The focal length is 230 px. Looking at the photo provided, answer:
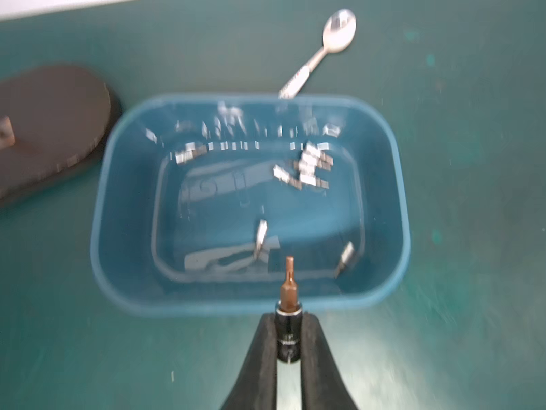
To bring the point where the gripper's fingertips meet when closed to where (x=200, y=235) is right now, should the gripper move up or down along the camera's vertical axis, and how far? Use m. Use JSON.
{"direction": "up", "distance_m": 0.020}

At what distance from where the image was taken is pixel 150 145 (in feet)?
0.741

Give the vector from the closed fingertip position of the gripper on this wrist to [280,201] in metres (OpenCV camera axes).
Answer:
(0.001, -0.052, 0.145)

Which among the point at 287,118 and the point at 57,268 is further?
the point at 57,268

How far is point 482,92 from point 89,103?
1.491 feet

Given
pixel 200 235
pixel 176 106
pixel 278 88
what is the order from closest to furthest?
pixel 176 106 → pixel 200 235 → pixel 278 88

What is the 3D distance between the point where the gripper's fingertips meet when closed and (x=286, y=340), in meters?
0.007

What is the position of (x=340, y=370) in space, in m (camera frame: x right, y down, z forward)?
(0.063, 0.144, 0.212)

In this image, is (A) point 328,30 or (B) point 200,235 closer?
(B) point 200,235

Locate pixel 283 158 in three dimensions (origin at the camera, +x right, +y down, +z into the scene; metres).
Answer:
(0.013, -0.048, 0.248)

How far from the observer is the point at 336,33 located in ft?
0.887

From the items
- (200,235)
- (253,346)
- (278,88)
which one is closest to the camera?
(253,346)

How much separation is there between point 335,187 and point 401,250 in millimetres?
93

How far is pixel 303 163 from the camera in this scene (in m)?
0.242

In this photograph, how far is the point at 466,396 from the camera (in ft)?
0.664

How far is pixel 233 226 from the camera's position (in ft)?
0.781

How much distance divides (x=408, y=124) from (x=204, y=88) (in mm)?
244

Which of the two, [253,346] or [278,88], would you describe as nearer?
[253,346]

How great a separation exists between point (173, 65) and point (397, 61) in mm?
277

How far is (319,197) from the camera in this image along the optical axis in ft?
0.788

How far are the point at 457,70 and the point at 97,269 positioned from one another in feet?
1.383

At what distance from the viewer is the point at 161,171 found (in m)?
0.246

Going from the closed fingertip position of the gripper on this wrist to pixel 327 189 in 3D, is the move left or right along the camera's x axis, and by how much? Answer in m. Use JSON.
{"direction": "right", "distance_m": 0.051}

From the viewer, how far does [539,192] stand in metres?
0.235

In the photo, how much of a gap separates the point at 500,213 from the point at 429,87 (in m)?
0.158

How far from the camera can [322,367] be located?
6.7 cm

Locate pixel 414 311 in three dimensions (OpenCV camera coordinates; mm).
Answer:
(141, 98, 219)
